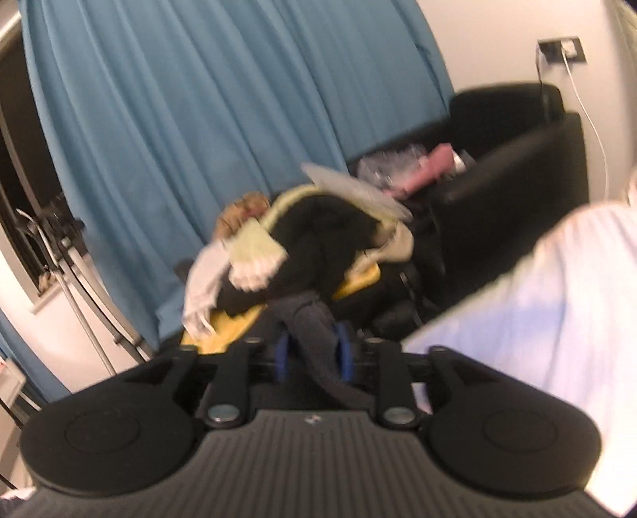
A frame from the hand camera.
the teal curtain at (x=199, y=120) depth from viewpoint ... 977 mm.
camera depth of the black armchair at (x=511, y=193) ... 541 mm.
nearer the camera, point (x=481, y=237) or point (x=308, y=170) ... Point (x=481, y=237).
